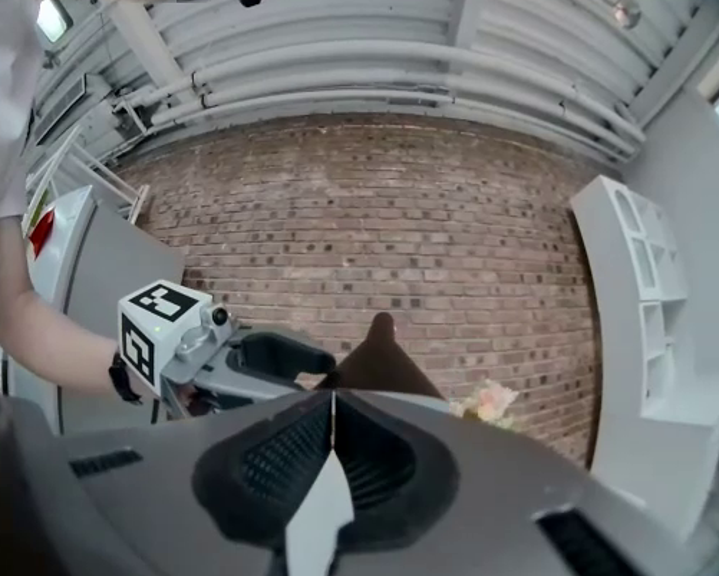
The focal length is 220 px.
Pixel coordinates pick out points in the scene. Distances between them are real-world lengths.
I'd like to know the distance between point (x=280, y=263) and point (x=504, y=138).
Around 64 in.
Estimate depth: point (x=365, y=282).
Around 35 in.
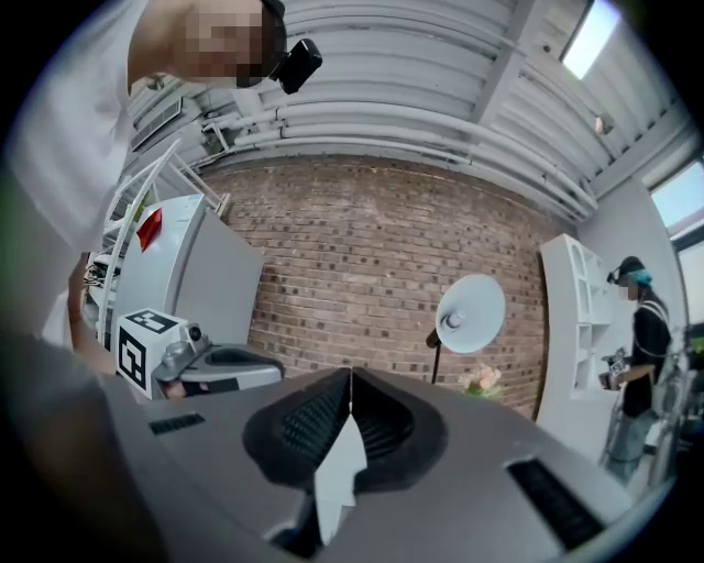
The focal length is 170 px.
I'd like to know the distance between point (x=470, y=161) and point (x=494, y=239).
Around 27 in.
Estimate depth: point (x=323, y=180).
Around 45 in.
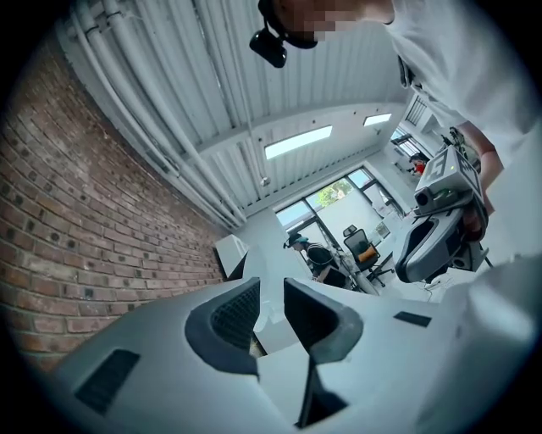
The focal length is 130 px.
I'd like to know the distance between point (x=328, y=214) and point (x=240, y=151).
Around 103 in.
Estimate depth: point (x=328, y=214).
Around 127 in.
